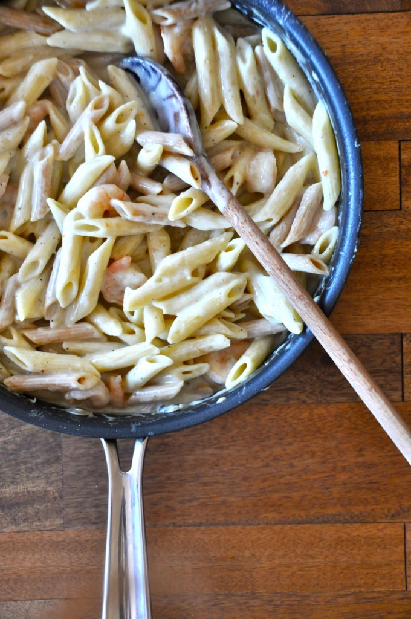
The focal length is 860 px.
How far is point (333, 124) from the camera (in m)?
0.555
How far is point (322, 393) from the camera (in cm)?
61.4
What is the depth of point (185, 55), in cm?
58.0
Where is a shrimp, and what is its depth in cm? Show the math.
Location: (101, 201)
Edge pixels: (78, 209), (124, 191)
Size in pixels = √((124 - 78)² + (209 - 191)²) = 49 px
True size ≈ 3.2 cm
Distance = focal length · true size / size in pixels = 860 · 3.2 / 49 = 56.2 cm
